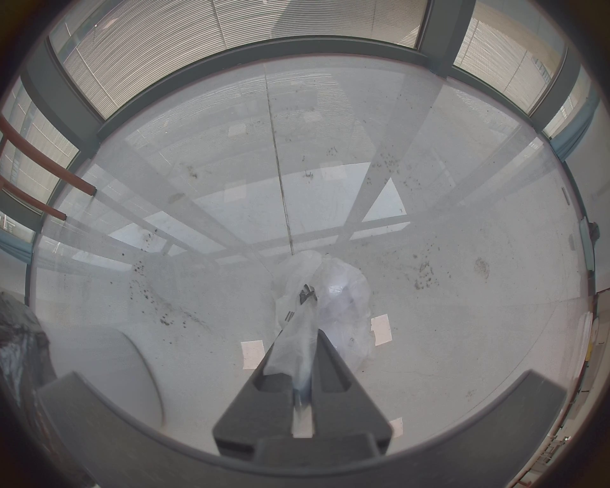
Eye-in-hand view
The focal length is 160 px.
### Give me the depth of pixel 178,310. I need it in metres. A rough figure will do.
0.16 metres

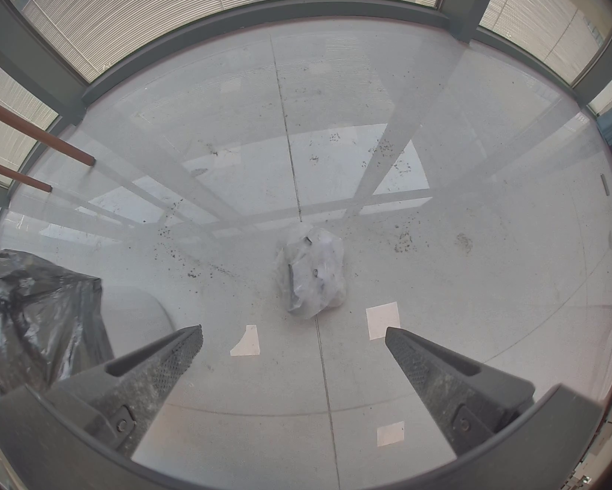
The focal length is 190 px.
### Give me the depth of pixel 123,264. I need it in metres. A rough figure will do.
0.27 metres

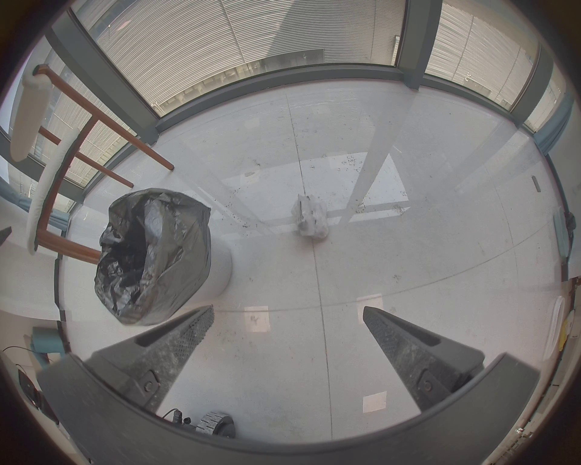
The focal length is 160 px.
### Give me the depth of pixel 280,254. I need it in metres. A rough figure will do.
0.39 metres

